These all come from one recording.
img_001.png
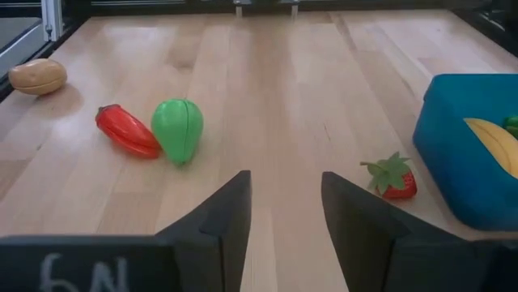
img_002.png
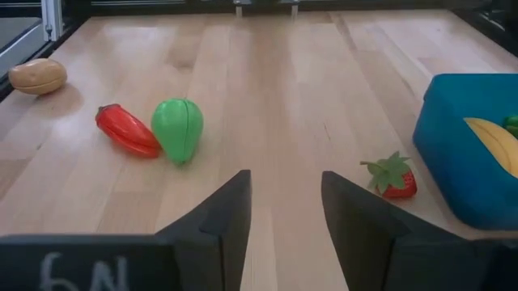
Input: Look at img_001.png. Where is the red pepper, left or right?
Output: left
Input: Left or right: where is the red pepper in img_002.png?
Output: left
